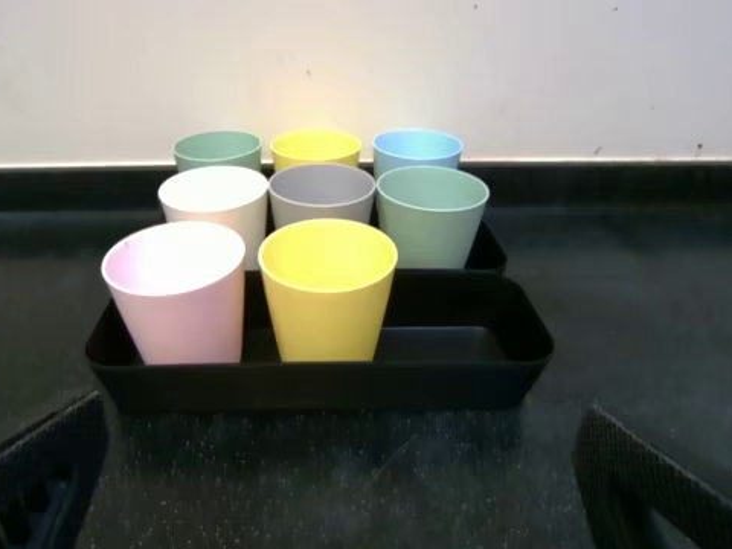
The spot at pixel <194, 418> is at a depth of 27.9 cm.
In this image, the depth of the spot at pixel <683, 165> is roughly 51.7 cm.
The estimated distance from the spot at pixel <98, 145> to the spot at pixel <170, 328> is 30.0 cm.
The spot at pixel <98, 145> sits 44.7 cm from the camera.
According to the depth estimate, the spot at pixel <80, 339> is 32.6 cm from the camera.
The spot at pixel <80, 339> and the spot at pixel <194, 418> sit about 11.7 cm from each other.
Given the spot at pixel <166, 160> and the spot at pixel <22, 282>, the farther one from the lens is the spot at pixel <166, 160>.
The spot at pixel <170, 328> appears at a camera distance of 24.0 cm.
